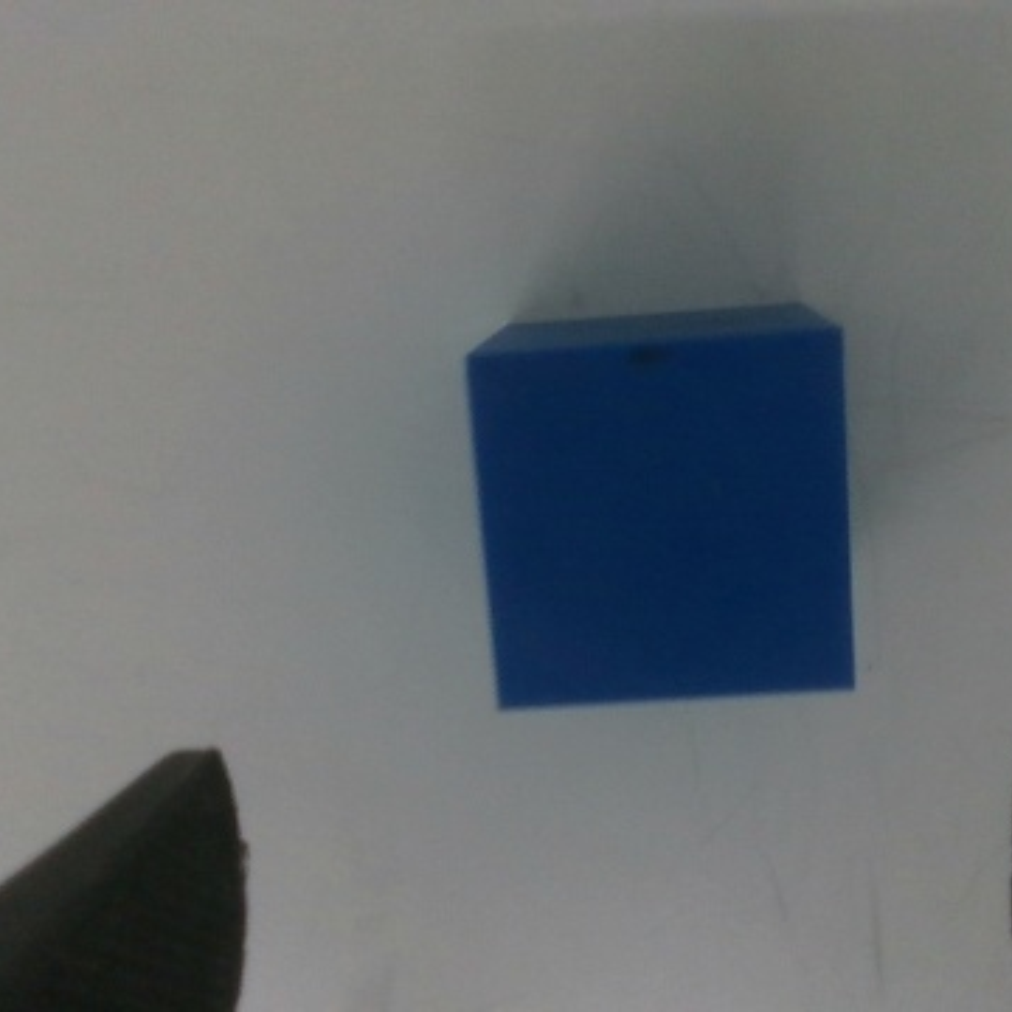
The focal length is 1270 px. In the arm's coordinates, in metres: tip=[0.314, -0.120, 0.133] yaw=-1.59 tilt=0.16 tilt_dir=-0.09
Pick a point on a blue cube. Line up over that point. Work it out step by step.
Blue cube: pixel (662, 507)
Spot straight below the gripper: (623, 655)
Offset right in the picture ≈ 0.006 m
Offset up in the picture ≈ 0.020 m
Picture right, in the arm's axes = (cos(yaw), sin(yaw)) = (cos(-1.59), sin(-1.59)) = (-0.019, -1.000)
Picture up, in the arm's axes = (-sin(yaw), cos(yaw)) = (1.000, -0.019)
Move = offset right * picture right + offset up * picture up = 0.006 * (-0.019, -1.000) + 0.020 * (1.000, -0.019) = (0.020, -0.006) m
Target = tip + move = (0.314, -0.120) + (0.020, -0.006) = (0.334, -0.126) m
Distance to move = sqrt(0.020^2 + (-0.006)^2) = 0.021 m
Lined up before the move (within 0.02 m)? 0.021 >= 0.02, so no
